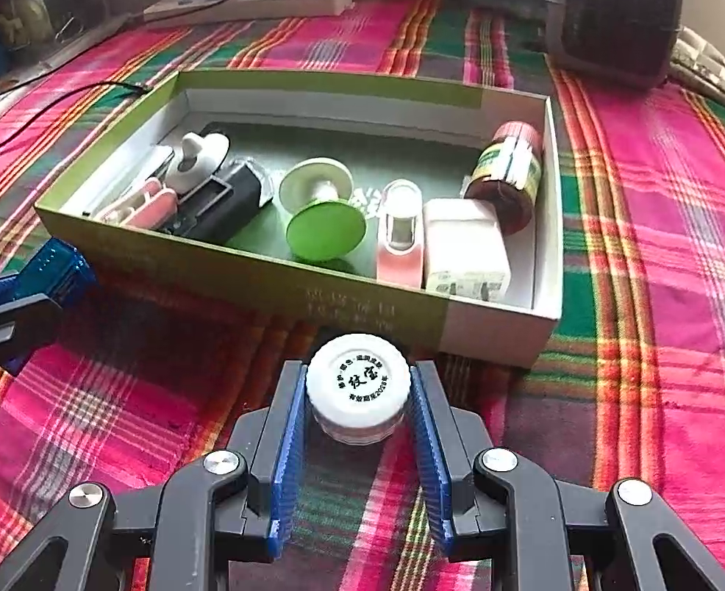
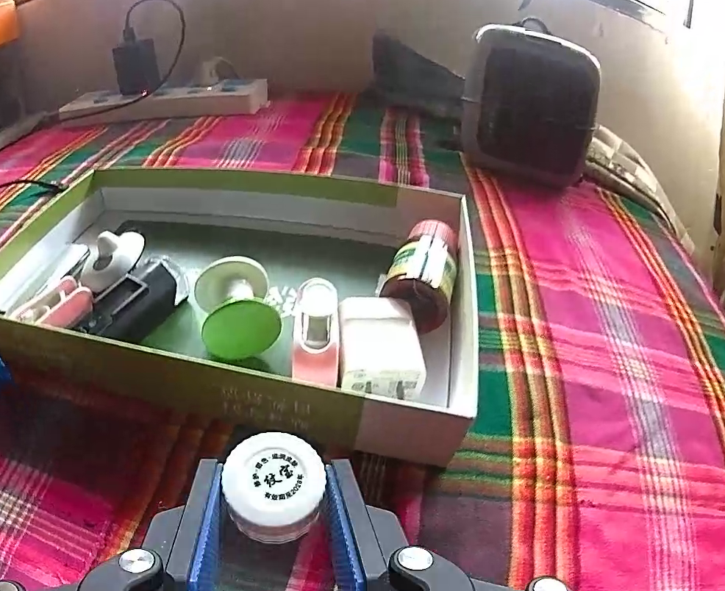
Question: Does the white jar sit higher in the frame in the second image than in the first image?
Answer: no

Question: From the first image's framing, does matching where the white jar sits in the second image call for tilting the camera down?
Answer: no

